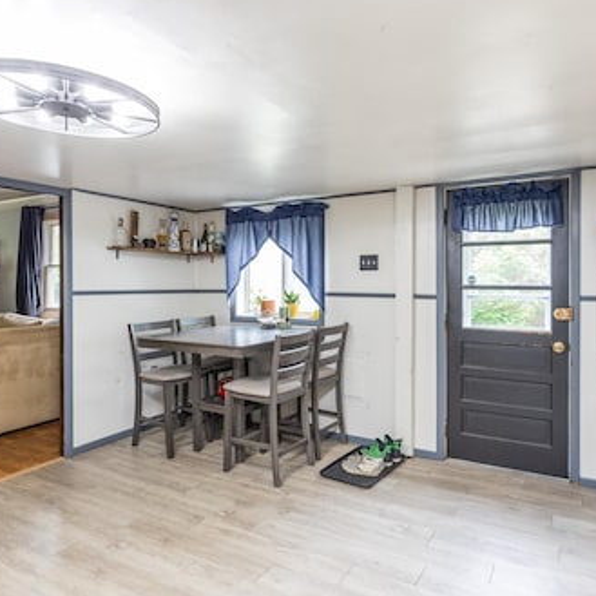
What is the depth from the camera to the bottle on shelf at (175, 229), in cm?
431.4
